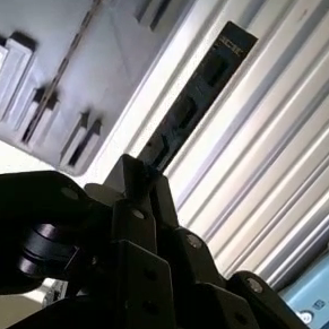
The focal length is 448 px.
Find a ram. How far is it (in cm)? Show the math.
Location: (197, 100)
Edge pixels: (151, 165), (243, 30)
Size in the image = sqrt((243 - 151)^2 + (165 - 30)^2) = 163 px
Actual size: about 5.1 cm
Depth = focal length * actual size / size in the image = 448 * 5.1 / 163 = 14.0 cm
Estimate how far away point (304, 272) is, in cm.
40.0
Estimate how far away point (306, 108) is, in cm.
32.5
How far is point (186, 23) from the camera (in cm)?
29.5
